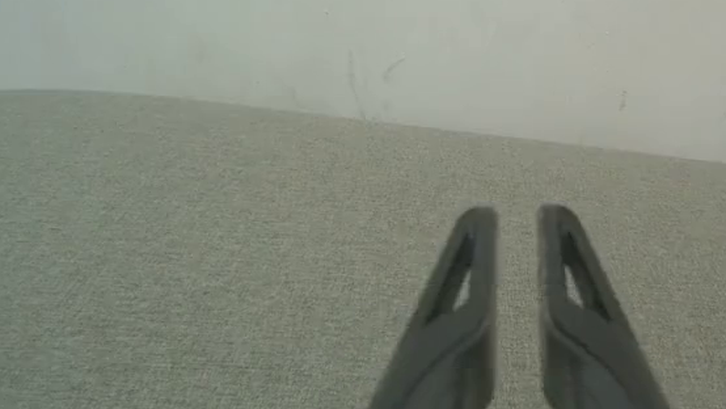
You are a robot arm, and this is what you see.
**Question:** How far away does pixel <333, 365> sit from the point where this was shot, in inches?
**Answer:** ~10.9 inches.

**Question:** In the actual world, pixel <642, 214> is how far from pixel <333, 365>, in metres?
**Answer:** ~0.207 metres.

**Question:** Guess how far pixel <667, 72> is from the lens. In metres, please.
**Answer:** ~0.563 metres.

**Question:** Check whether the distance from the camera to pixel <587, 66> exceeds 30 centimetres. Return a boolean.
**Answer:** True

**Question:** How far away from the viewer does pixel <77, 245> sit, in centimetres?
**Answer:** ~35.2 centimetres.

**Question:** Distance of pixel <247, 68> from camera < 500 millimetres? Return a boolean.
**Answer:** False

